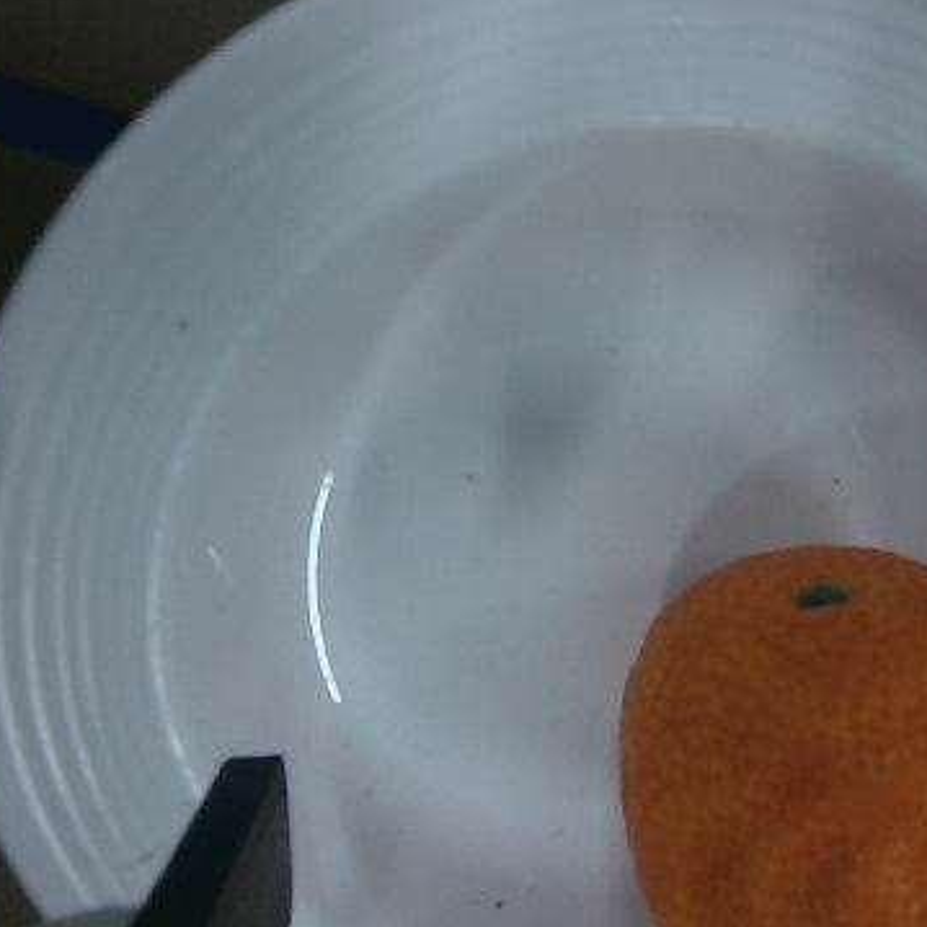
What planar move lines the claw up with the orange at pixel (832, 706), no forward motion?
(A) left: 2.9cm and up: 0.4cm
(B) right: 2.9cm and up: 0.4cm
B

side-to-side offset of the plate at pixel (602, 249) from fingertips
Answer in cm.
Left: 0.4cm

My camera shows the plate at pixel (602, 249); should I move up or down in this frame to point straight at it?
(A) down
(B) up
B

